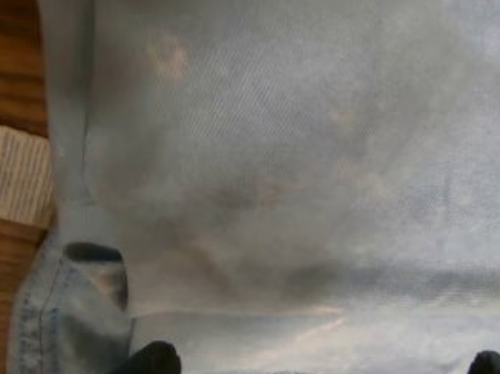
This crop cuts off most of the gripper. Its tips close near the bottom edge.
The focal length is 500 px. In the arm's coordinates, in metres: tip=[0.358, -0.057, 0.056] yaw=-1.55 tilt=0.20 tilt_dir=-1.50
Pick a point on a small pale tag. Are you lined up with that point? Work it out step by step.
Small pale tag: pixel (9, 183)
Where the gripper would land: (287, 232)
Offset right in the image ≈ -0.074 m
Offset up in the image ≈ 0.016 m
Image right, in the arm's axes = (cos(yaw), sin(yaw)) = (cos(-1.55), sin(-1.55)) = (0.021, -1.000)
Image up, in the arm's axes = (-sin(yaw), cos(yaw)) = (1.000, 0.021)
Move = offset right * image right + offset up * image up = -0.074 * (0.021, -1.000) + 0.016 * (1.000, 0.021) = (0.014, 0.074) m
New position = tip + move = (0.358, -0.057) + (0.014, 0.074) = (0.372, 0.017) m
Length of the move = sqrt(0.014^2 + 0.074^2) = 0.075 m
Lined up (within 0.02 m)? 0.075 >= 0.02, so no
